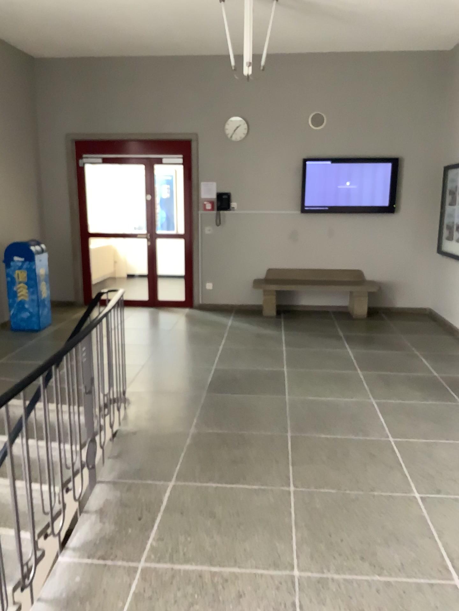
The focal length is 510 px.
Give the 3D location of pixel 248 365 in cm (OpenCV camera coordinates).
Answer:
(19, 64, 495)

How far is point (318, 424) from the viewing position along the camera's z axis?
3.68 m

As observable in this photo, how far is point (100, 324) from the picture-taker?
3.73 metres

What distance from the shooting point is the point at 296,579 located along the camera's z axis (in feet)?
7.20

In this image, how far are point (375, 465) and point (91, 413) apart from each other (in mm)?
1733

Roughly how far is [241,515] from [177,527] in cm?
34

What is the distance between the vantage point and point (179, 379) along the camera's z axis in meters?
4.61

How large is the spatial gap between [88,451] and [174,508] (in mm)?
582

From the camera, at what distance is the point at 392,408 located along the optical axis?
3957 mm

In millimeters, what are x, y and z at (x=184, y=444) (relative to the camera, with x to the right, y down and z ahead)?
(-295, 965, 3402)

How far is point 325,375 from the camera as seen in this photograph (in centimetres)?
466

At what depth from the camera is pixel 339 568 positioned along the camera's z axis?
2.26m

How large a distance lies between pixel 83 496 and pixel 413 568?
1.66 meters

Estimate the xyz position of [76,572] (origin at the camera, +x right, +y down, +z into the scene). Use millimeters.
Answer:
(-658, 1188, 2219)

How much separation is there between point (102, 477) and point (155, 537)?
647mm

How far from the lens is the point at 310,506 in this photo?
271 centimetres

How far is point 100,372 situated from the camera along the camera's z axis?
3365 millimetres
